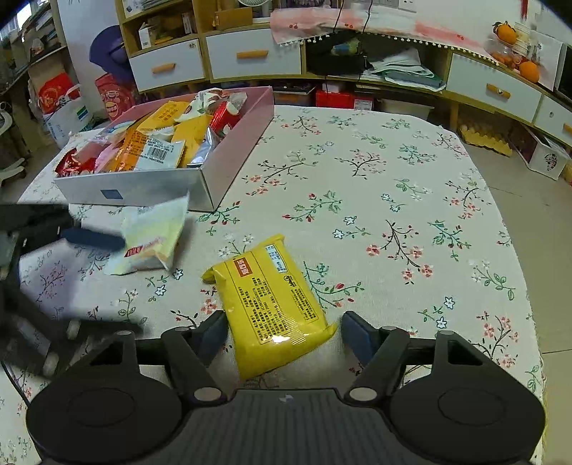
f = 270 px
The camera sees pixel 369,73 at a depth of 76.8 centimeters.
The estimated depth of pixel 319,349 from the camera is 15.0 centimeters.
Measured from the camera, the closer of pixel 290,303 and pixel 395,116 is pixel 290,303.
